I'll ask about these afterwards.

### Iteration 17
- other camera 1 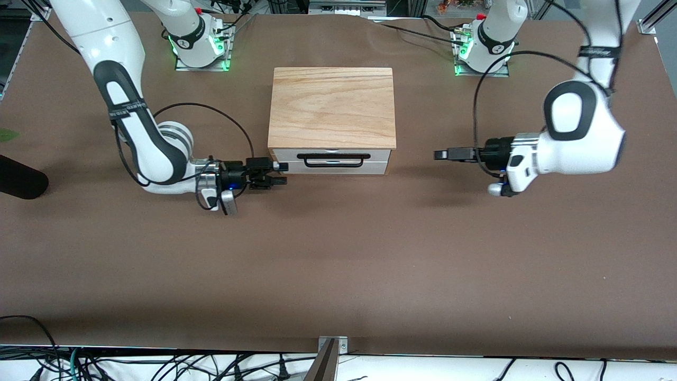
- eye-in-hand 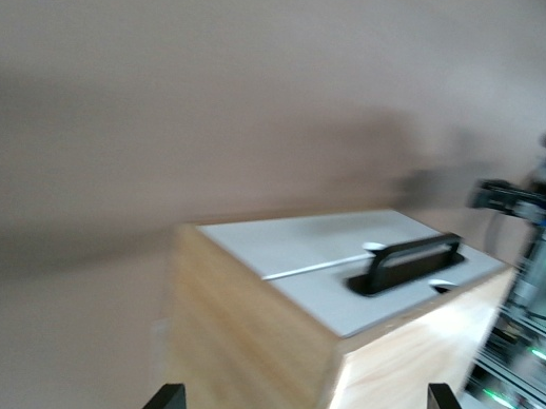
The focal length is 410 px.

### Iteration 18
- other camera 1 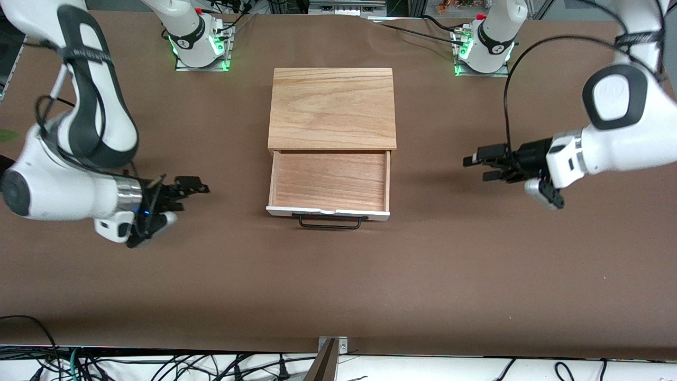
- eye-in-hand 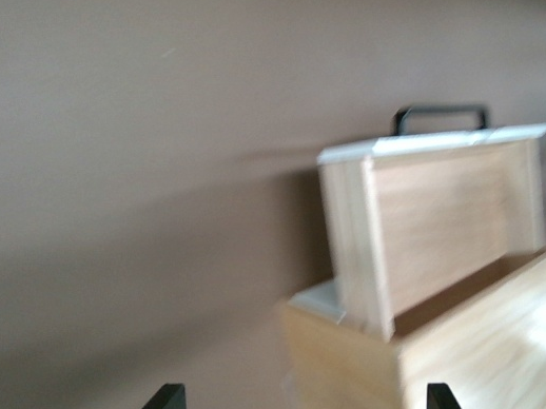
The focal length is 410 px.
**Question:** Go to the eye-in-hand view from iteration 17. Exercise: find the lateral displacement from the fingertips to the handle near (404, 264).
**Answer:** 77 millimeters right, roughly.

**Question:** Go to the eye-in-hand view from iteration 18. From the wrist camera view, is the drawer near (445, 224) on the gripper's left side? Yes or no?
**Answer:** No.

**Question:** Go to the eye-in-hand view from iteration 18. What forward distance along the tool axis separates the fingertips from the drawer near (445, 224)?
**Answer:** 406 millimeters or so.

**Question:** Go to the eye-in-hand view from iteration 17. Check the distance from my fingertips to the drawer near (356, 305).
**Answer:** It measures 159 millimeters.

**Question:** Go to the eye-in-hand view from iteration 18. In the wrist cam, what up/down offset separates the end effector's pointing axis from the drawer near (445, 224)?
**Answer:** Around 46 millimeters up, I think.

